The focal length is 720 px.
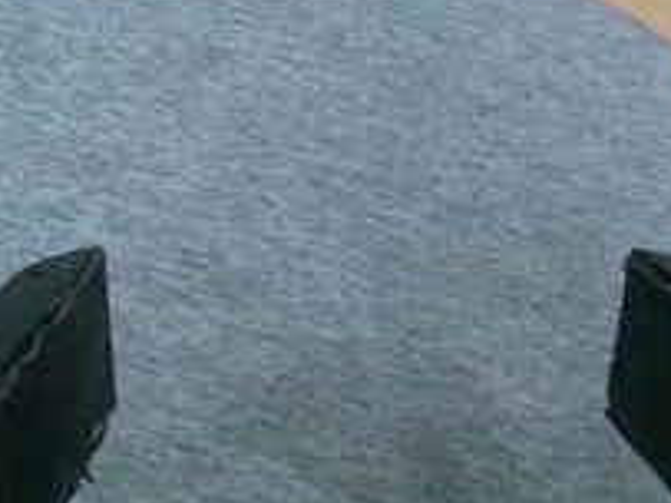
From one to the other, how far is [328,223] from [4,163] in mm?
65

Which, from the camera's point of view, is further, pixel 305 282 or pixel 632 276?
pixel 305 282

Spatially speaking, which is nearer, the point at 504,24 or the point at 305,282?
the point at 305,282

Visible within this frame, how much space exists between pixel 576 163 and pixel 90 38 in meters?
0.11

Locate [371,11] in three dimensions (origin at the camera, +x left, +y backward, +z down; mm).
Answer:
(-8, -167, -56)

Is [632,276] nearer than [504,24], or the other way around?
[632,276]

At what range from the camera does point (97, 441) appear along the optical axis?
88mm

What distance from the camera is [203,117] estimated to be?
0.15 metres

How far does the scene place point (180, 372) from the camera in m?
0.13

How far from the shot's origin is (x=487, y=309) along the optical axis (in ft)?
0.46

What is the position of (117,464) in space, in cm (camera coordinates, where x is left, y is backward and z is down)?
(3.7, -12.0, 3.6)

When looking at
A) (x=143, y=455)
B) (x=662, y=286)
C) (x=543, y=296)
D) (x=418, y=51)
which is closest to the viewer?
(x=662, y=286)

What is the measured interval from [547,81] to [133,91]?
0.09 meters

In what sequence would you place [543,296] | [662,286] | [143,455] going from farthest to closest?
[543,296] → [143,455] → [662,286]

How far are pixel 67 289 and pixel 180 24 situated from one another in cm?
9.6

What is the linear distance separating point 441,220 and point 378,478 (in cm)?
5.2

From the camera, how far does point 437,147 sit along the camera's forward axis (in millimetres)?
154

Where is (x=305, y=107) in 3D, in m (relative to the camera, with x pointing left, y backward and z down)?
(0.007, -0.154, -0.031)

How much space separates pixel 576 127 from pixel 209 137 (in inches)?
3.13

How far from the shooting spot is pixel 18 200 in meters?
0.14

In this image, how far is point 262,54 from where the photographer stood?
159mm

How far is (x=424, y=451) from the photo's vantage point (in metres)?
0.13

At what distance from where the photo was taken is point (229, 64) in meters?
0.16
